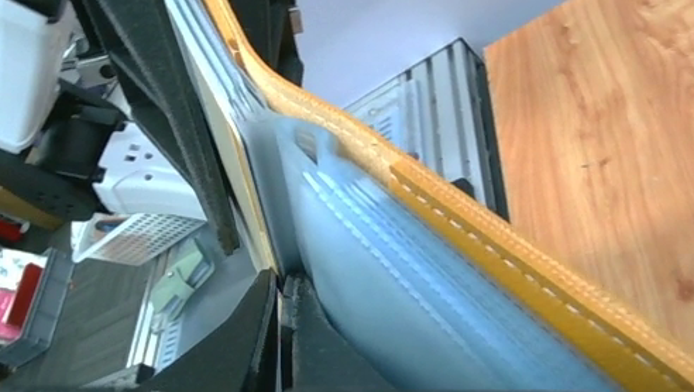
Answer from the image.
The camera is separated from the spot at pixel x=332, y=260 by 0.103 meters.
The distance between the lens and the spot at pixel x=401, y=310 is 0.091 meters.
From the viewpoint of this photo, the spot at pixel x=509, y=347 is 0.078 meters away.
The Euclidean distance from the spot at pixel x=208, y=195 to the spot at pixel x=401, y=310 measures 0.079 meters.
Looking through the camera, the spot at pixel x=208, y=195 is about 0.155 meters away.
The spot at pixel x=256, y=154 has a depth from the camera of 0.111 meters.
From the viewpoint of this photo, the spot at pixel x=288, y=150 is 0.103 meters away.
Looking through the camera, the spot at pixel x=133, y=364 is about 0.829 meters away.
